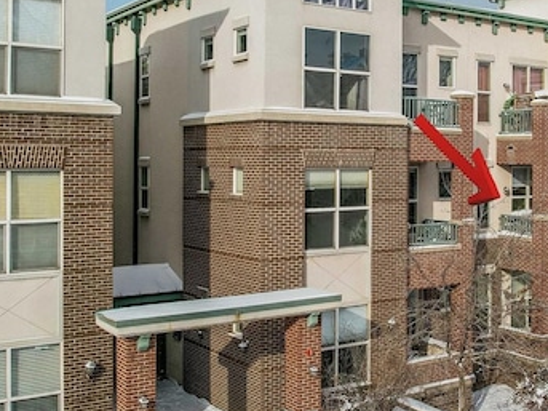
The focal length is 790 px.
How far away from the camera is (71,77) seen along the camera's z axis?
14.8 meters

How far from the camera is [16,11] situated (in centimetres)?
1439

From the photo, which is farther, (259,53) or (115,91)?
(115,91)

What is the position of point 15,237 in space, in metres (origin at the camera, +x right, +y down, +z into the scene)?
(-4.47, 0.55, 14.44)

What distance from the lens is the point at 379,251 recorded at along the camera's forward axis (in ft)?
62.2

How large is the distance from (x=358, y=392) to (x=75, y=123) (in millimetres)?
8182

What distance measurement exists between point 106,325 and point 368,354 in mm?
7159

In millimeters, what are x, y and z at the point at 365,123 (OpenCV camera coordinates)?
(2149, -1924, 18549)

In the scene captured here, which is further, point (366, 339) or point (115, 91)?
point (115, 91)

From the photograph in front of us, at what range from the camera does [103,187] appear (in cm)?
1504

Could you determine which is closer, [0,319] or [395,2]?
[0,319]

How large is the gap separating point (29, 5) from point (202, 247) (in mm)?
7661

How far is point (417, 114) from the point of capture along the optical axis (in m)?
20.2

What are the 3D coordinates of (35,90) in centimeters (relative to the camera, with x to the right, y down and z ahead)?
(-418, -205, 1456)

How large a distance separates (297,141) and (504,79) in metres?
9.03

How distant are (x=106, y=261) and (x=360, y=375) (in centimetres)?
683

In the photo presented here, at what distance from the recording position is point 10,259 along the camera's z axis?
14.4 metres

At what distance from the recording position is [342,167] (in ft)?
60.1

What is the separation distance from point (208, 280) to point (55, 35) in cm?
740

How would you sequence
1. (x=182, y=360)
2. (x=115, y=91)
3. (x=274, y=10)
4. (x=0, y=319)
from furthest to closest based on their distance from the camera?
(x=115, y=91), (x=182, y=360), (x=274, y=10), (x=0, y=319)

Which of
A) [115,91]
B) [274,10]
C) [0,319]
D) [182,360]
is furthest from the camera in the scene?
[115,91]

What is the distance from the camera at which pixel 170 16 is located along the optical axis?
73.0 feet

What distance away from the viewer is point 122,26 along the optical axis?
25882 millimetres
